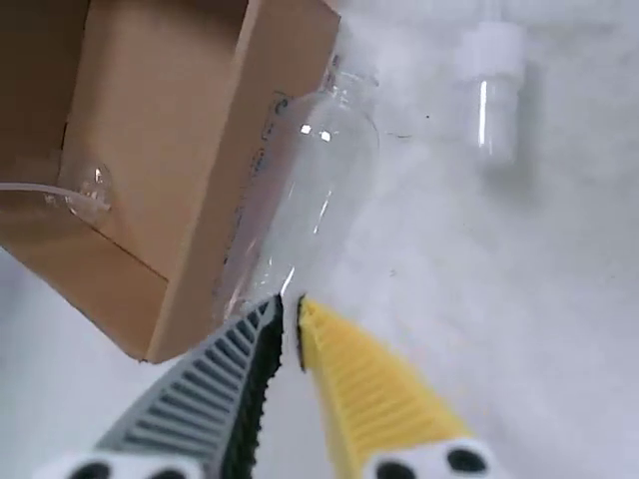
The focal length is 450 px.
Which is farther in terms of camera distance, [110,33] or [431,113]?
[110,33]

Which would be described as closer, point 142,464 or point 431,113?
point 142,464

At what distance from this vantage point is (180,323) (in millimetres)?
222

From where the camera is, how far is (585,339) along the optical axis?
0.171 metres

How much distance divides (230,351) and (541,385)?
13.8 cm

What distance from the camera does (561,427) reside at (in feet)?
0.597

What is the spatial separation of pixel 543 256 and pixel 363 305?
0.285ft

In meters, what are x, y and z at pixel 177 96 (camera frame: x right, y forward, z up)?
(-0.090, 0.281, 0.090)

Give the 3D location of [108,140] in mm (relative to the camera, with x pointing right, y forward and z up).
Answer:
(-149, 316, 71)

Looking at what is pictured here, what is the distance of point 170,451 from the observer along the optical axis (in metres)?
0.080

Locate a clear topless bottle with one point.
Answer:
[315,191]

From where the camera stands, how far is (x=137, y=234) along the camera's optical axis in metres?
0.315

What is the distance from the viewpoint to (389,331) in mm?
220

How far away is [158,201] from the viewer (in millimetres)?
301

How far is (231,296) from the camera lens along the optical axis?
247 millimetres

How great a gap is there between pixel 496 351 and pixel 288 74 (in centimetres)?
14.7

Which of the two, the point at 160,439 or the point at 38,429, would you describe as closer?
the point at 160,439

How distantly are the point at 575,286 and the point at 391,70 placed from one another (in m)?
0.115
